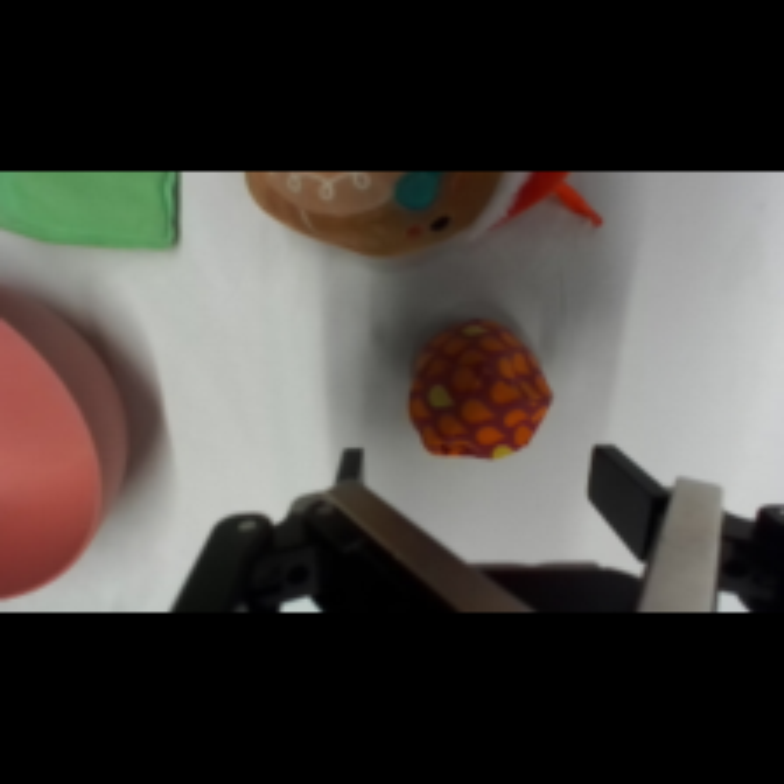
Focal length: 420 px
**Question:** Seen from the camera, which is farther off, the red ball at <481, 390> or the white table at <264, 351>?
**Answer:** the white table

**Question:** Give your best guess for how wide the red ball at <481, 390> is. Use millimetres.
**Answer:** I'd put it at 61 mm.

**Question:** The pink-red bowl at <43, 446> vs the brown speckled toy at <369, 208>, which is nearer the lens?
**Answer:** Closer: the brown speckled toy

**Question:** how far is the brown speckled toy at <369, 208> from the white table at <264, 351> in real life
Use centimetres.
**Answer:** 11.4 cm or so.

